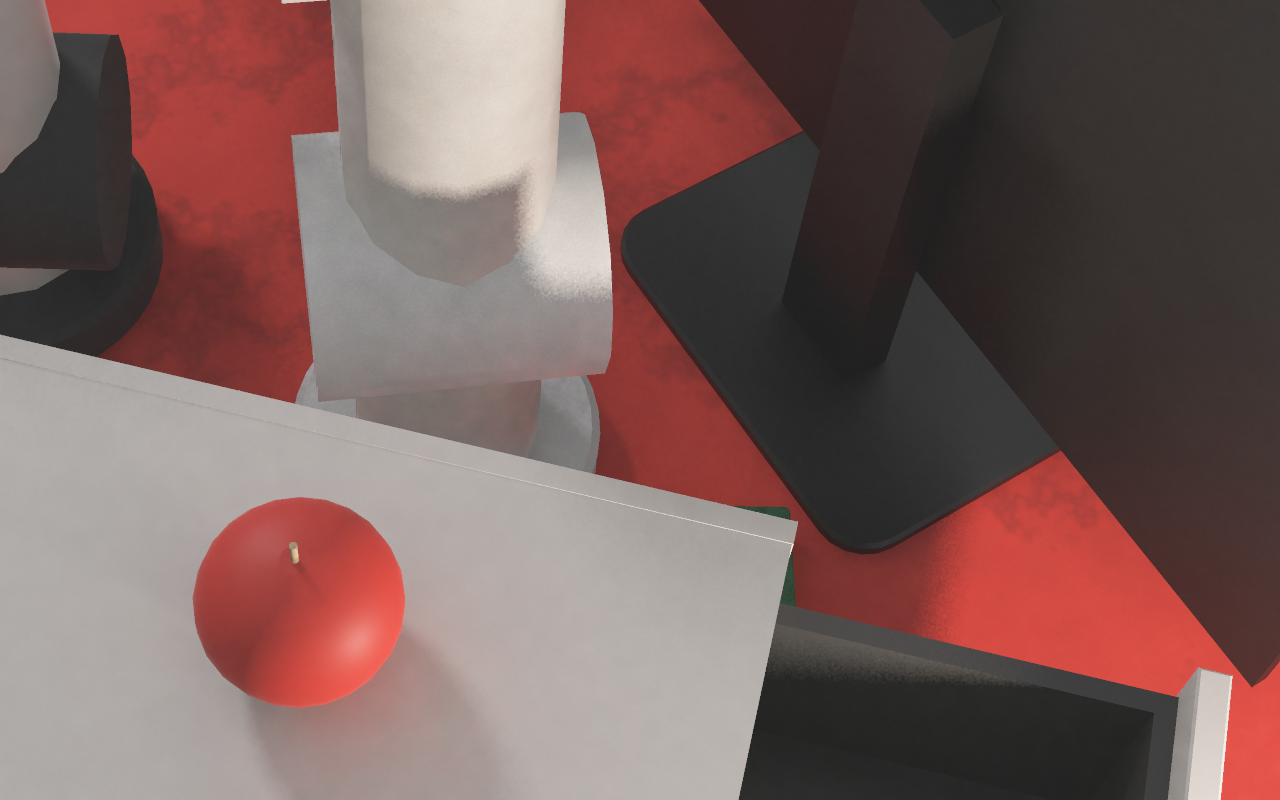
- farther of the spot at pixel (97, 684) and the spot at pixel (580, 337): spot at pixel (580, 337)
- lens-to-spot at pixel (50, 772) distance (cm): 71.7
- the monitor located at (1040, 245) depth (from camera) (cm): 95.7
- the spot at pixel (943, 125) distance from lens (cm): 94.9
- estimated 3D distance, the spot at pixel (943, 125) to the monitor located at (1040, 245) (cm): 6.5
